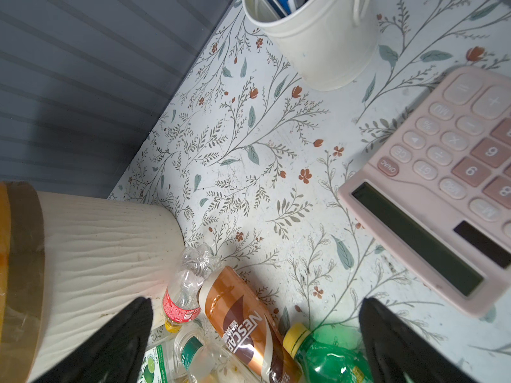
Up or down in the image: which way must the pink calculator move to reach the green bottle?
Down
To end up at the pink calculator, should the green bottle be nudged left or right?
Right
